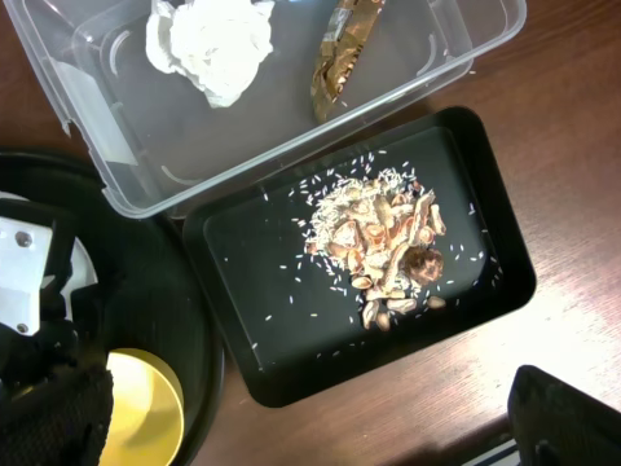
### If columns are counted from the image's right edge, is the gold-brown wrapper's column number minus the white tissue's negative or positive?
(A) positive
(B) negative
(B) negative

### If the white tissue is towed to the right on screen, is it being pulled toward the gold-brown wrapper?
(A) yes
(B) no
(A) yes

